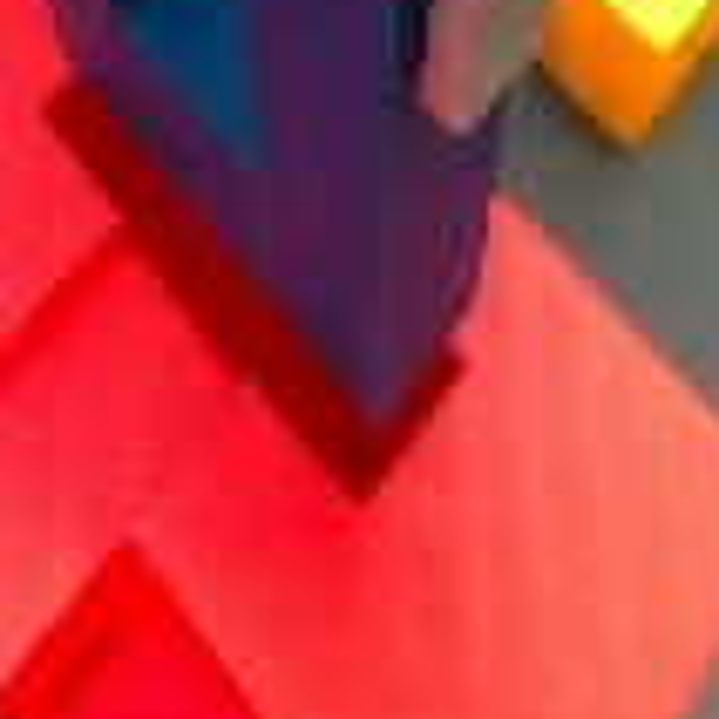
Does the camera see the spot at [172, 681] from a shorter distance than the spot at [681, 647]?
No.
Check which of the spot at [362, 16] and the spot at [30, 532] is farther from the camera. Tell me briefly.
That's the spot at [30, 532].
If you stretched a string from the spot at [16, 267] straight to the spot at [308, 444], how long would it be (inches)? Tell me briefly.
The distance is about 2.7 in.
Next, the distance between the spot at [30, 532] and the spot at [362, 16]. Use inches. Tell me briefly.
I get 5.0 in.
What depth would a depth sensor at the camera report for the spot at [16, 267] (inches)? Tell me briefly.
I'd estimate 9.0 in.
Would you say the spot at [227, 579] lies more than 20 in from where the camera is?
No.
